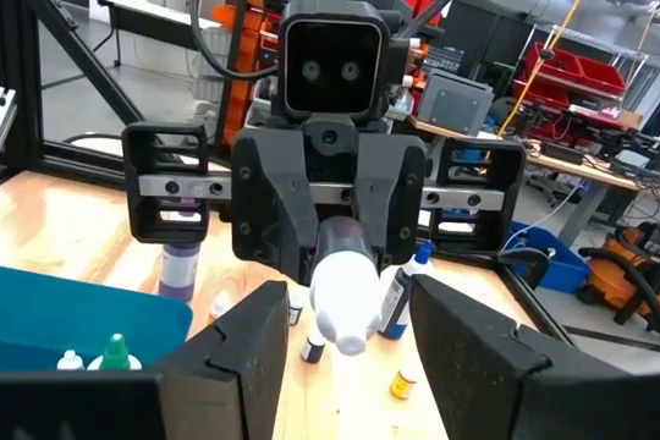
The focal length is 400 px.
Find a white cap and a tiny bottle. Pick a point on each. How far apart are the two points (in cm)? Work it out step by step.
White cap: at (344, 280), depth ≈ 9.3 cm
Tiny bottle: at (396, 313), depth ≈ 41.8 cm
Offset in the image plane ≈ 11.5 cm
Depth offset = 41.8 − 9.3 = 32.5 cm
Total distance = √(offset in the image plane² + depth offset²) = √(11.5² + 32.5²) = 34.5 cm
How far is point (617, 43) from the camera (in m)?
4.48
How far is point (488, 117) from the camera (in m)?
2.52
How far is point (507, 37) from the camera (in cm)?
403.1
